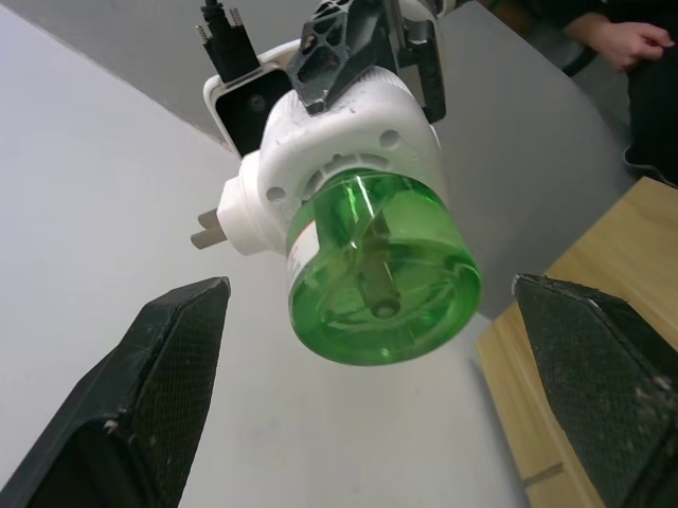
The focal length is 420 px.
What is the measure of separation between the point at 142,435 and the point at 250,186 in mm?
85

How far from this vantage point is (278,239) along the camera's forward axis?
0.432ft

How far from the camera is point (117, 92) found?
60.1cm

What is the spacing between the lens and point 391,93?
0.384 feet

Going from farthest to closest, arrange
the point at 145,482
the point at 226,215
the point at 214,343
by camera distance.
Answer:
the point at 226,215
the point at 214,343
the point at 145,482

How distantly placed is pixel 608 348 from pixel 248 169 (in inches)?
4.29

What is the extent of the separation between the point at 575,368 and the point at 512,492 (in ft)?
1.38

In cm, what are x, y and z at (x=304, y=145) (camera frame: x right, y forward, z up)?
(-0.9, 11.1, 2.9)

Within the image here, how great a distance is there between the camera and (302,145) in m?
0.11

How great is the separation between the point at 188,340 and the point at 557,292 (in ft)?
0.24

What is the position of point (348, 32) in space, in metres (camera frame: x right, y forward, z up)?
(0.003, 0.133, 0.071)

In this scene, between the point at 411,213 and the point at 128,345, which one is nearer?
the point at 128,345

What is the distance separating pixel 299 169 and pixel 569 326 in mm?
76

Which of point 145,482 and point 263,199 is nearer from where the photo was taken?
point 145,482

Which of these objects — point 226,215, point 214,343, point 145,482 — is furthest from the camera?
point 226,215

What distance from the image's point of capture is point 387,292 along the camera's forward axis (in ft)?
0.33

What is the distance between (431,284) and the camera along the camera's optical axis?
101 mm

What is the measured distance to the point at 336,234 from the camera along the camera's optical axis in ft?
0.32

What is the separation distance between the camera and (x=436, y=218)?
3.97 inches

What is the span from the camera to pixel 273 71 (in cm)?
19.9

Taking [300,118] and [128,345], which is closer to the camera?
[128,345]

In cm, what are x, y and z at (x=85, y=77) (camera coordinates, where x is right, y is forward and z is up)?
(-34.4, 56.1, 24.1)

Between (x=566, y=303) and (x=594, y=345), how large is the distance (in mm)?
11
